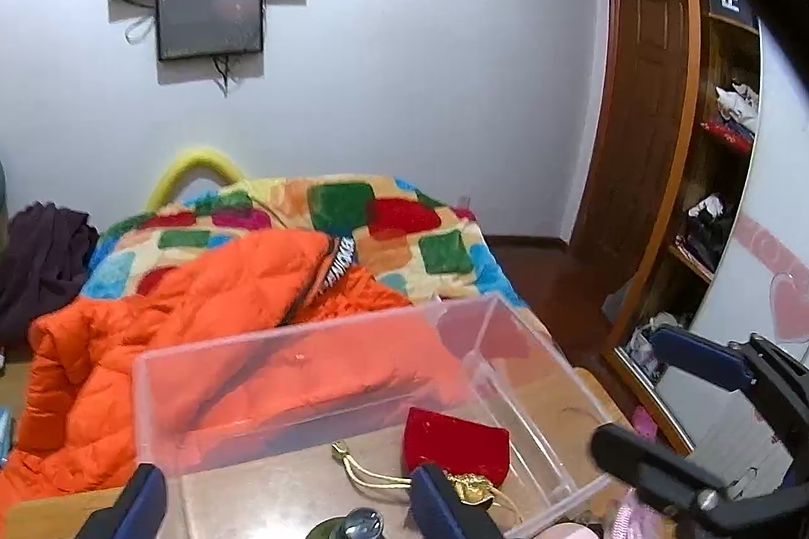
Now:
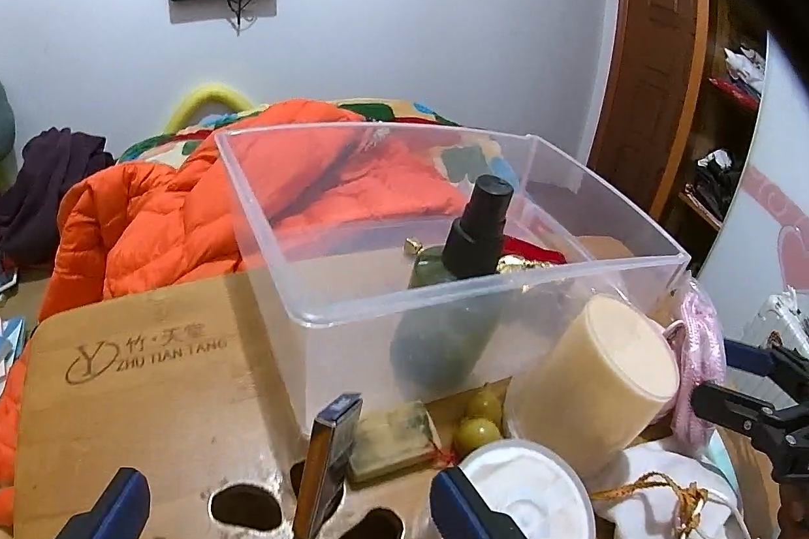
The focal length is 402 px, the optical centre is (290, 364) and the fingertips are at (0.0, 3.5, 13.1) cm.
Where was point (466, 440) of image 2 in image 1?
out of view
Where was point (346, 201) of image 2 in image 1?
[288, 375]
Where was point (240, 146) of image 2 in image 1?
[155, 372]
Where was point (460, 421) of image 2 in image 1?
out of view
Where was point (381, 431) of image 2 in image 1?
out of view
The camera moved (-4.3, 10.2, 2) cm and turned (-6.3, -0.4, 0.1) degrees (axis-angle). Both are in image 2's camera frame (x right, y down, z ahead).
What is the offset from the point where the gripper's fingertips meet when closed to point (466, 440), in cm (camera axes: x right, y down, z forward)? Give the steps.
Match in image 1: out of view, so can't triangulate
Estimated depth ~ 14.8 cm
Right of the camera ~ 7.1 cm
Down from the camera ~ 3.0 cm
From the fingertips = (right, down, depth) - fingertips = (7.1, 3.0, 14.8) - (0.0, 3.5, 13.1) = (7.1, -0.5, 1.7) cm
Would closing now pinch that exact spot? no
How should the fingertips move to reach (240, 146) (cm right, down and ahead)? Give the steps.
Match in image 1: (155, 372)
Lens distortion: too large to triangulate
Estimated depth ~ 20.4 cm
Right of the camera ~ -2.8 cm
Down from the camera ~ -12.5 cm
From the fingertips = (right, down, depth) - fingertips = (-2.8, -12.5, 20.4) - (0.0, 3.5, 13.1) = (-2.8, -16.0, 7.3) cm
Would closing now pinch that exact spot? no
